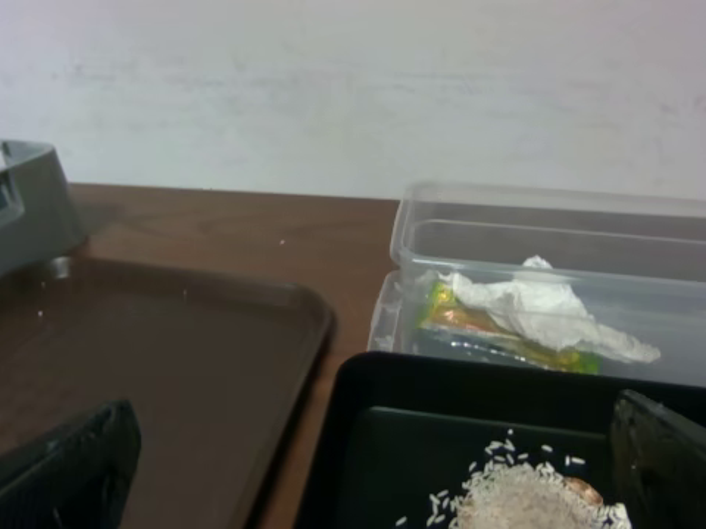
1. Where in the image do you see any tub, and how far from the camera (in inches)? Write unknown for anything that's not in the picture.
[603, 252], 15.1in
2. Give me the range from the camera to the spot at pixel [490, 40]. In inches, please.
20.3
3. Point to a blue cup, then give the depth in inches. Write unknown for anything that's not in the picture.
unknown
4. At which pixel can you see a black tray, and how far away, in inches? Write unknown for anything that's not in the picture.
[383, 397], 12.3in
